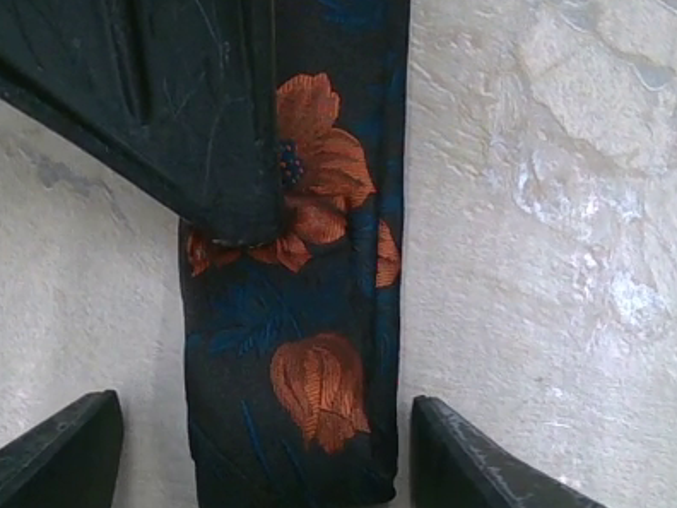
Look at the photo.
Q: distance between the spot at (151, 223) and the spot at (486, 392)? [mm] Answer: 81 mm.
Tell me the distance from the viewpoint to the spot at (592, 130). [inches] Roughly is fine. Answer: 7 in.
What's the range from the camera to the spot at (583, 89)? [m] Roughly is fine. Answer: 0.18 m.
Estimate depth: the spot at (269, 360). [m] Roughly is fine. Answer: 0.14 m.
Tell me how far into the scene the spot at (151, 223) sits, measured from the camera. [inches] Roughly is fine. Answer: 6 in.
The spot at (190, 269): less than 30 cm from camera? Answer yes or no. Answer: Yes.
